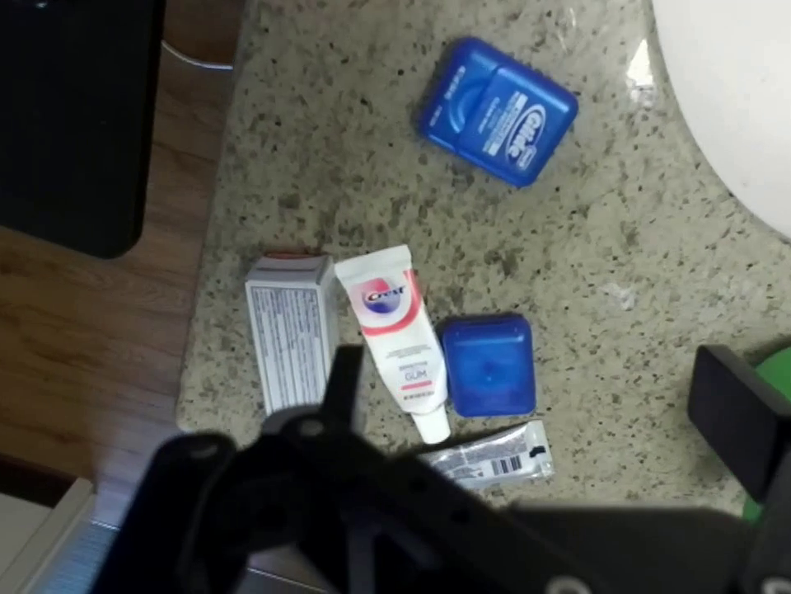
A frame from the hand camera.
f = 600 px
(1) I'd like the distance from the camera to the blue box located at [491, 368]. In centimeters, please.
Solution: 28.4 cm
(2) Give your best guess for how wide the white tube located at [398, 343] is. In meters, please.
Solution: 0.033 m
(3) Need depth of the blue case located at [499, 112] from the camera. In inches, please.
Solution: 8.9 in
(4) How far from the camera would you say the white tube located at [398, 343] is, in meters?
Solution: 0.294 m
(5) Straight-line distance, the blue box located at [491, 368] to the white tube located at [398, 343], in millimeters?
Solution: 46 mm
